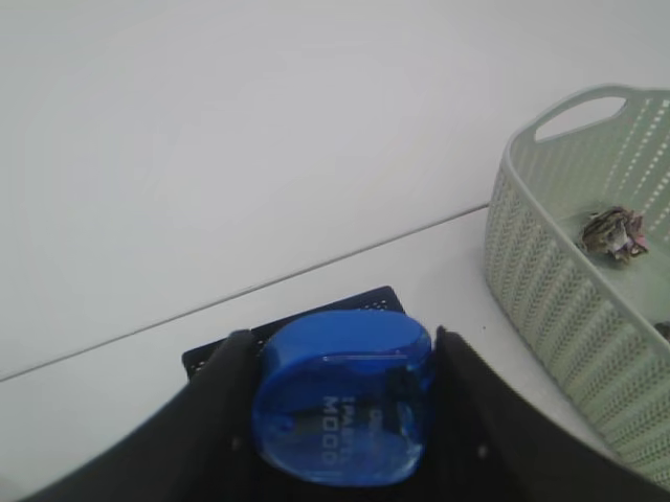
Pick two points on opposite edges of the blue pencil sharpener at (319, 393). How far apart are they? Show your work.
Actual size ≈ 3.3 cm
Edge pixels: (257, 388), (426, 403)
Apparent size = √((426 - 257)² + (403 - 388)²) = 170 px
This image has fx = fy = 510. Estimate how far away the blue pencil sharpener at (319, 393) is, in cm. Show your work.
Depth = focal length · actual size / apparent size = 510 · 3.3 / 170 = 9.9 cm
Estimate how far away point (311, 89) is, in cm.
42.9
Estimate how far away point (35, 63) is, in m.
0.43
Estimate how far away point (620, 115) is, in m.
0.30
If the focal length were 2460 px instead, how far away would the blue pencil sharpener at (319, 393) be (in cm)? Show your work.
Depth = focal length · actual size / apparent size = 2460 · 3.3 / 170 = 47.8 cm
